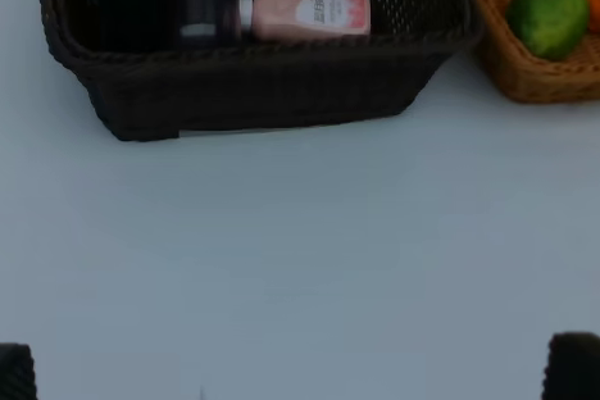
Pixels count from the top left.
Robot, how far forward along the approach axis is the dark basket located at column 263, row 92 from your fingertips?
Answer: Approx. 41.2 centimeters
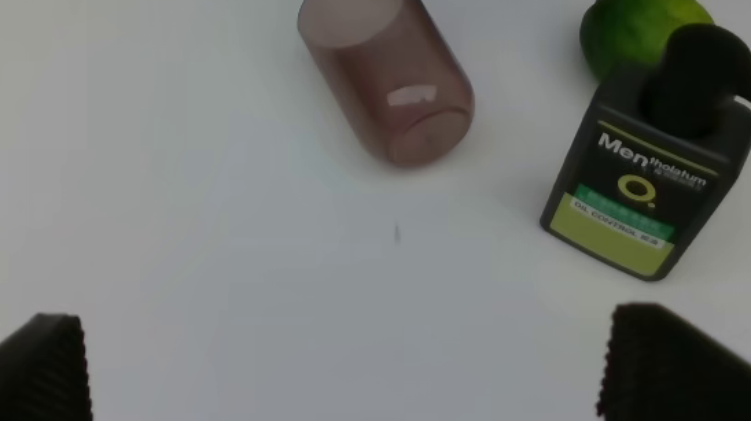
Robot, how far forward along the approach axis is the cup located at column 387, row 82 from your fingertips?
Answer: Approx. 28.0 centimeters
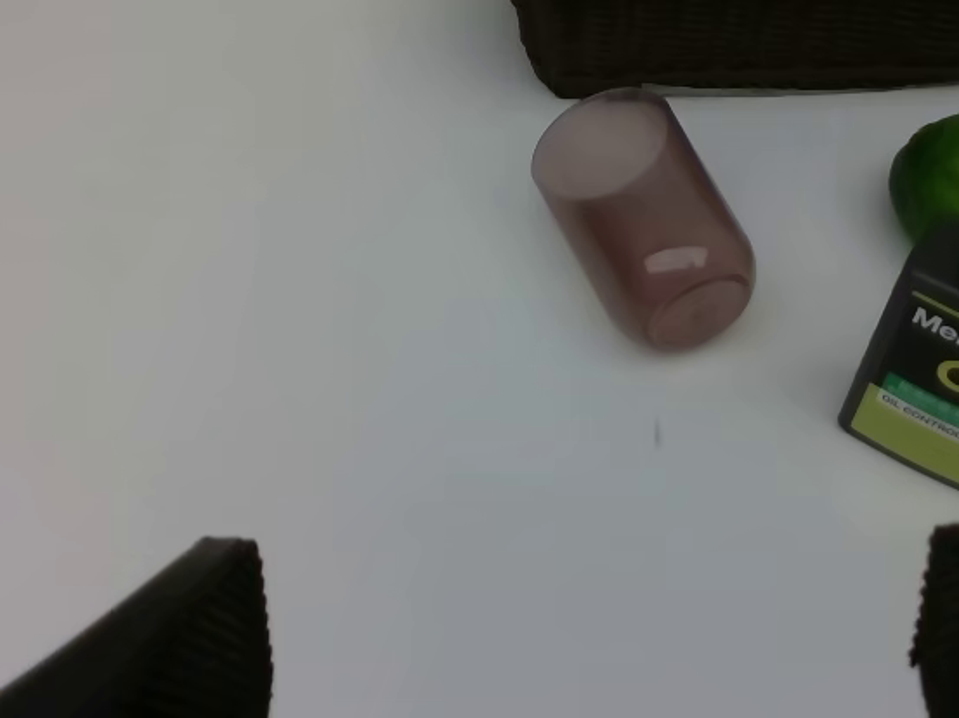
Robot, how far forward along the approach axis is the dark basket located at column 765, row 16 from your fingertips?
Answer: Approx. 39.6 centimeters
